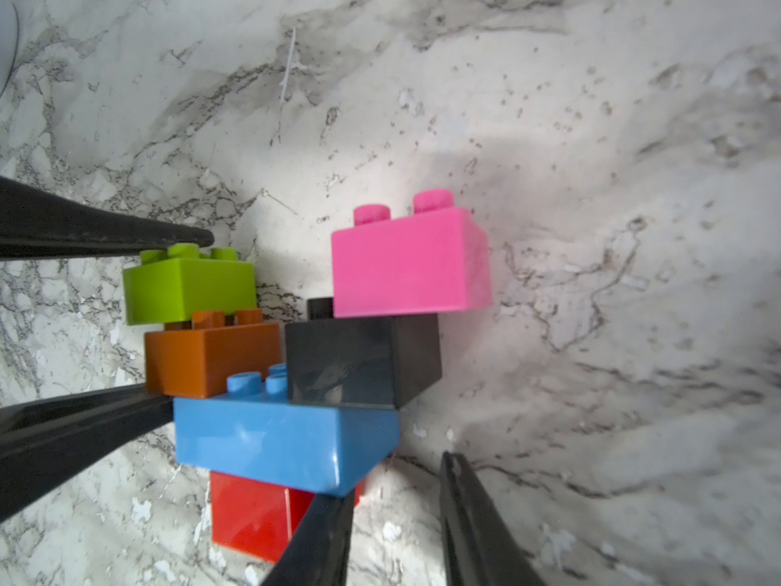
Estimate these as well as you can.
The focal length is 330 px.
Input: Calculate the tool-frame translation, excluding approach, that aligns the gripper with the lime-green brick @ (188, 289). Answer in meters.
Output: left: 0.066 m; up: 0.041 m
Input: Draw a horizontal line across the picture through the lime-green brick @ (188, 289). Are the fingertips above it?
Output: no
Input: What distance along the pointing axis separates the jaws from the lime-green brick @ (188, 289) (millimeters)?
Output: 32 mm
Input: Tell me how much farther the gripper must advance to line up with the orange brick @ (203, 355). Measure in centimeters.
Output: 1.6 cm
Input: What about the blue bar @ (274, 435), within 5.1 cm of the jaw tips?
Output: yes
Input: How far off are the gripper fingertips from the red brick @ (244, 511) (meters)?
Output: 0.044 m
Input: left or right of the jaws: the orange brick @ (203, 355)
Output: left
